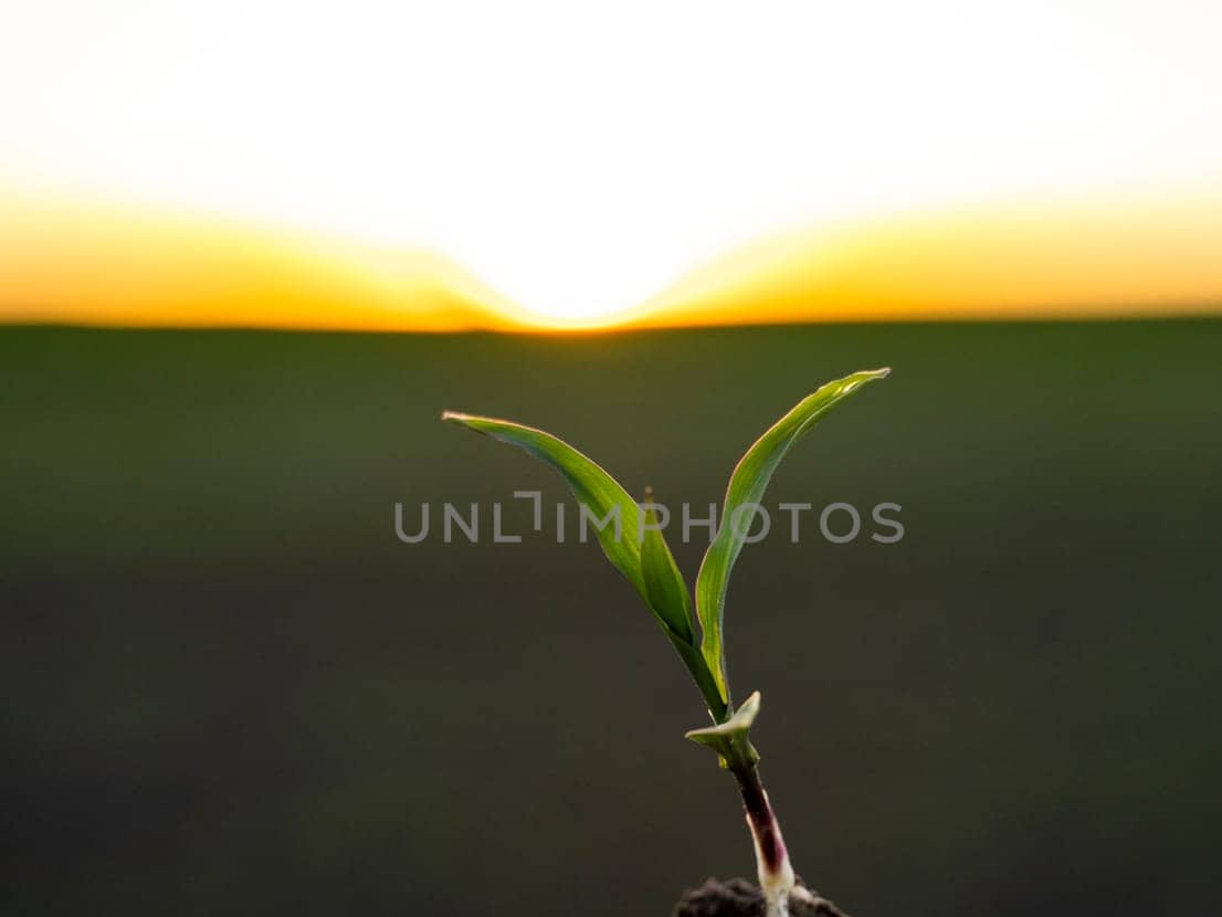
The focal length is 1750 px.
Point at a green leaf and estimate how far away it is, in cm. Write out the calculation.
Pixel: (745, 519)
Opposite edges: (703, 656), (857, 370)
Apparent span = √((857 − 703)² + (656 − 370)²) = 325 px
Real span ≈ 4.0 cm
Depth = focal length × real span / apparent span = 1750 × 4.0 / 325 = 21.5 cm
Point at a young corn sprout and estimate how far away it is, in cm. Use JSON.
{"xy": [707, 671], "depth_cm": 22.0}
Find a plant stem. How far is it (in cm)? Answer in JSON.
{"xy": [768, 864], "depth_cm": 22.1}
